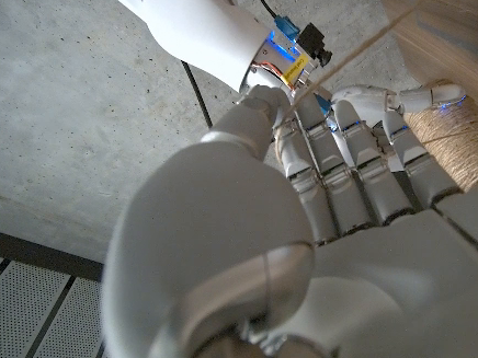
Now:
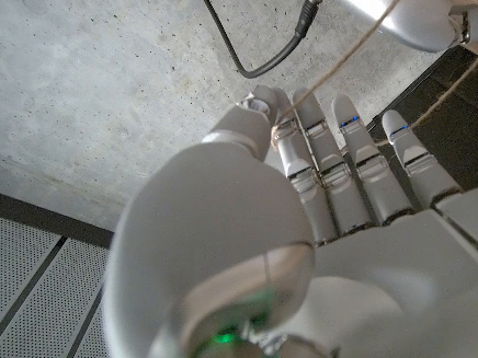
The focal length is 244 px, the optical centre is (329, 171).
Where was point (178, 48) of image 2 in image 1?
[154, 72]
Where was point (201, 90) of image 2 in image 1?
[176, 113]
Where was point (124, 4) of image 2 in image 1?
[99, 27]
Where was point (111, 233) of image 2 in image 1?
[64, 253]
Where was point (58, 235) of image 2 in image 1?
[0, 258]
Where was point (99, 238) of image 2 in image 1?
[49, 259]
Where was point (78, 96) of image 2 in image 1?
[38, 113]
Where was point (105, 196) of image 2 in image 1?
[61, 215]
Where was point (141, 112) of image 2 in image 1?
[110, 131]
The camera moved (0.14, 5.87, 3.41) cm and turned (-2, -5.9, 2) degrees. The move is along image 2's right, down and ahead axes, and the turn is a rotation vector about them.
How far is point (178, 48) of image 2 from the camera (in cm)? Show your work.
Same point in image 1: (154, 72)
Lens distortion: small, but non-square pixels can throw off triangulation
Depth ≈ 73.0 cm
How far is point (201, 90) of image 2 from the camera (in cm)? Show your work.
Same point in image 1: (176, 113)
Lens distortion: small, but non-square pixels can throw off triangulation
Depth ≈ 81.6 cm
